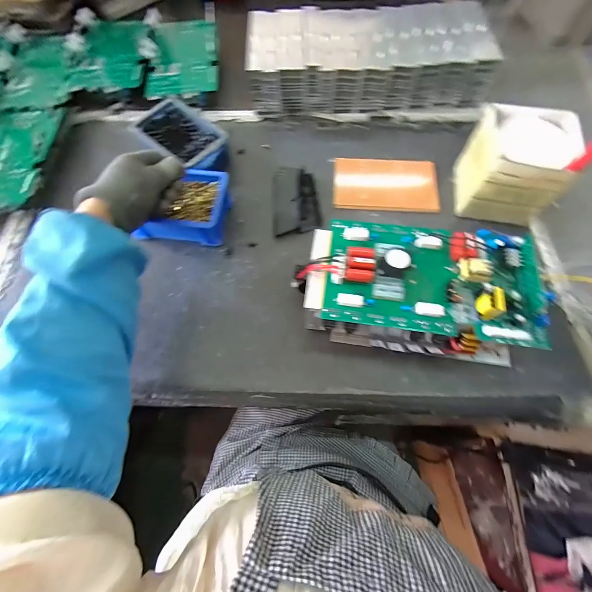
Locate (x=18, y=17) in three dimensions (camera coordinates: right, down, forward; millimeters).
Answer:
(-622, -624, 652)

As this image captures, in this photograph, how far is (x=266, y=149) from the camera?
0.526 m

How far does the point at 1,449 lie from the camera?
7.52 inches

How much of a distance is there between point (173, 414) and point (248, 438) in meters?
0.730

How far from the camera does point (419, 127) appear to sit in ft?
1.800

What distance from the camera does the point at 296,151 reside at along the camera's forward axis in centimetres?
52.0

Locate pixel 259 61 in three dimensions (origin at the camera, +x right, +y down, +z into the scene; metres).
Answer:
(-0.063, -0.405, 0.503)

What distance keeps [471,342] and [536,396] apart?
11.3 cm

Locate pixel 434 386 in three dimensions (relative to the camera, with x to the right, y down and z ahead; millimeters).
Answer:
(171, 113, 361)

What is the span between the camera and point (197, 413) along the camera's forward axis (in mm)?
1019

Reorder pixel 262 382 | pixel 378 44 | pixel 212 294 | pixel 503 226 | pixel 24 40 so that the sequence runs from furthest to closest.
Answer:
pixel 24 40, pixel 378 44, pixel 503 226, pixel 212 294, pixel 262 382

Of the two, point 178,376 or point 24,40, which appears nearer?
point 178,376

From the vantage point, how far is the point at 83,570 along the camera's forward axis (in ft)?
0.519

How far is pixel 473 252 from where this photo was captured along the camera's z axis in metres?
0.311

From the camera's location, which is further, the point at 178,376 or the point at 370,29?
the point at 370,29

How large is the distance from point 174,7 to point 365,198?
0.775 m

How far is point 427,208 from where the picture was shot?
469 mm

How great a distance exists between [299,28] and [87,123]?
1.423ft

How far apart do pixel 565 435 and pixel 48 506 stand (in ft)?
2.465

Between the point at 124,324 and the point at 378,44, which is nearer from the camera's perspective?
the point at 124,324

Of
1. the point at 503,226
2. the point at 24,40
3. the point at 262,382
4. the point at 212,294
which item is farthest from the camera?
the point at 24,40

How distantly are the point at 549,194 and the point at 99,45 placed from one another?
878 millimetres

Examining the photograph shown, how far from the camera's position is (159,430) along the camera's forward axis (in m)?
1.040
